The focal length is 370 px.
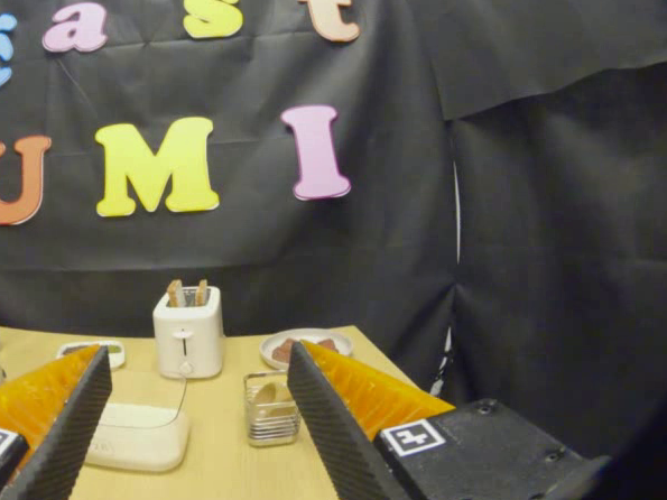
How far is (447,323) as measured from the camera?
46.67 inches

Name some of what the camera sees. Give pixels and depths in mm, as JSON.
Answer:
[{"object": "toaster", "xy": [188, 333], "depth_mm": 611}, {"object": "chopstick holder", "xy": [271, 409], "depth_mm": 433}, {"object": "white rice box", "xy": [140, 437], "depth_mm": 335}]

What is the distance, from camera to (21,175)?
0.713m

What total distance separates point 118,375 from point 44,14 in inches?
52.16

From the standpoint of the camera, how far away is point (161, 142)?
883 millimetres

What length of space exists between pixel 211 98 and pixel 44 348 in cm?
92.0

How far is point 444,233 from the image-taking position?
1130 mm

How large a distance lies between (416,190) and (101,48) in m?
1.118

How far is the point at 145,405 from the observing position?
0.506 metres

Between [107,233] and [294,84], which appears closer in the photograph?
[107,233]

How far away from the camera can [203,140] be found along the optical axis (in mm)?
920

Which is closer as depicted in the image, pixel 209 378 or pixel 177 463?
pixel 177 463

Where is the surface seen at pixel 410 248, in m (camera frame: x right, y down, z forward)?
(0.244, -0.001, 1.099)

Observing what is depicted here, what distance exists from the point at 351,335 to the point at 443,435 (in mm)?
828

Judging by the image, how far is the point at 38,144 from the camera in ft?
2.371

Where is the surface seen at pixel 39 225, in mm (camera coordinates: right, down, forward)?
(-807, -58, 751)

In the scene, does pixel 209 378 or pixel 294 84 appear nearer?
pixel 209 378

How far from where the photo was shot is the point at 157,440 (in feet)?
1.133
